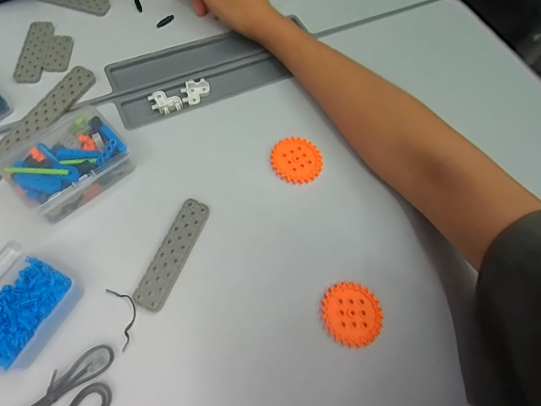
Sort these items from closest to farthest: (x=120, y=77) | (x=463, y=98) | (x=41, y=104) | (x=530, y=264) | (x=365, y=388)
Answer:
(x=530, y=264) < (x=365, y=388) < (x=41, y=104) < (x=120, y=77) < (x=463, y=98)

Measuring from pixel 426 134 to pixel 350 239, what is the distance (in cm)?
11.0

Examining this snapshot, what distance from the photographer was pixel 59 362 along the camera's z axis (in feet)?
0.776

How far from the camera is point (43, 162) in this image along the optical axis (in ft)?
0.898

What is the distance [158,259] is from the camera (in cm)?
27.8

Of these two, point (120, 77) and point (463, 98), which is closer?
point (120, 77)

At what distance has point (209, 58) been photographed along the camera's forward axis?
384mm

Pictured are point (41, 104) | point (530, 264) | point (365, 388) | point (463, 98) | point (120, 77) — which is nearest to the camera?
point (530, 264)

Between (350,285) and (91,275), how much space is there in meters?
0.215

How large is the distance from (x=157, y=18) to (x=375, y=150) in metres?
0.296

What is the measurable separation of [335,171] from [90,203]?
23.3cm

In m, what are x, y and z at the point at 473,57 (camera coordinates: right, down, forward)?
(0.293, -0.212, 0.533)

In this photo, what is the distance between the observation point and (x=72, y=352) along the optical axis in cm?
24.1

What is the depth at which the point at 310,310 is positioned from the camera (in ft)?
0.945

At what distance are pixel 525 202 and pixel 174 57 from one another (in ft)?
1.162

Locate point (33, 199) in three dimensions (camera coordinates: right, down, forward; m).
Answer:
(-0.200, -0.003, 0.269)

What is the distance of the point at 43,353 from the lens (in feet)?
0.782

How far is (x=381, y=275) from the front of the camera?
313 mm

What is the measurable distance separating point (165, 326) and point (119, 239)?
3.30 inches

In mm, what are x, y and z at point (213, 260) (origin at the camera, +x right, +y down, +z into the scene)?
(-49, 49, 287)

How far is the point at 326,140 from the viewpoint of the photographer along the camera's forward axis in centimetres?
36.0

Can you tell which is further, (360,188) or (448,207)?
(360,188)

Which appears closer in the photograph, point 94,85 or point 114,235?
point 114,235
